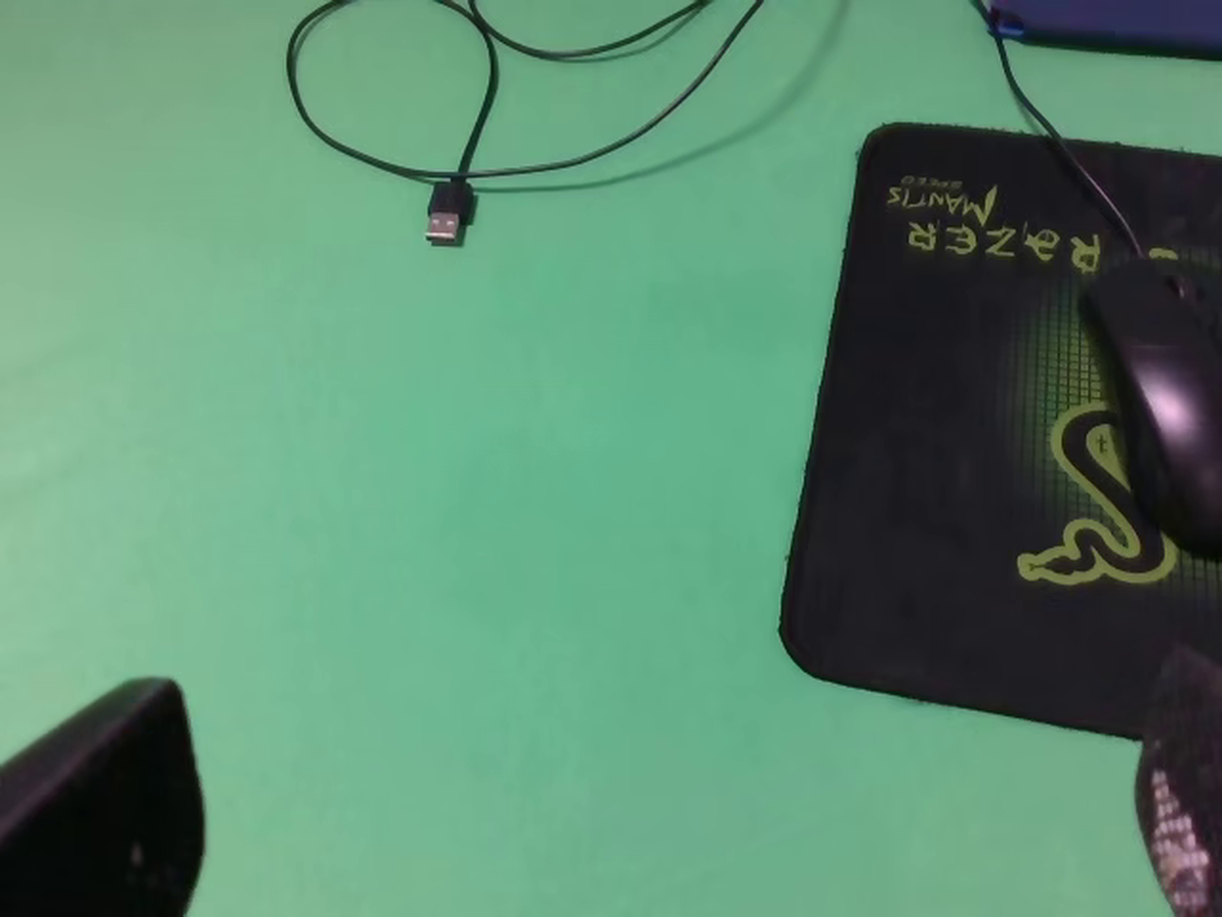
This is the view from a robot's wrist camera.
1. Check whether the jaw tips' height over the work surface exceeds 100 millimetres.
Yes.
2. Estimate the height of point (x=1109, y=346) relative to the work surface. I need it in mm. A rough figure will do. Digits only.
24
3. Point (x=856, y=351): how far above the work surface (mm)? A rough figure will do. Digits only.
0
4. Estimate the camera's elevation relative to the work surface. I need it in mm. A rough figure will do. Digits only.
346
